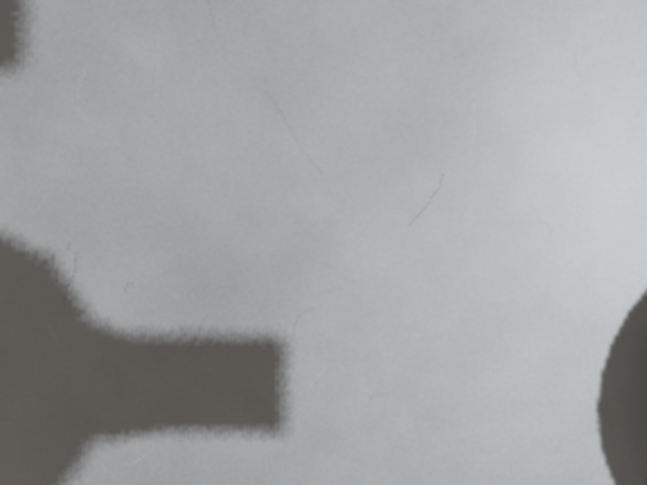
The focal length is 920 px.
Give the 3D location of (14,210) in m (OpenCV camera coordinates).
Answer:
(-0.075, -0.008, 0.225)

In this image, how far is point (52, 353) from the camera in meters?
0.23

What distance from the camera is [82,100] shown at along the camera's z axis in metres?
0.22

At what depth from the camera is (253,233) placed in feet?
0.73

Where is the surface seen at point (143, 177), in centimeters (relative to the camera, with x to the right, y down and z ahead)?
(-4.3, -1.6, 22.2)

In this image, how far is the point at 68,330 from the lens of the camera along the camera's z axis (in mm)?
227

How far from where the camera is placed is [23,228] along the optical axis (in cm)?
22.5

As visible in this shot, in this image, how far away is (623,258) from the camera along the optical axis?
21.8cm

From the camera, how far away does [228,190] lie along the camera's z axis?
0.726 feet

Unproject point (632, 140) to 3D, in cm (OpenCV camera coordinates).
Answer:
(7.2, -2.4, 21.5)

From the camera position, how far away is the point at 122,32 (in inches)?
8.60

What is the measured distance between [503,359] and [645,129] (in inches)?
2.50

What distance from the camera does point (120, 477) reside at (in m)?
0.23
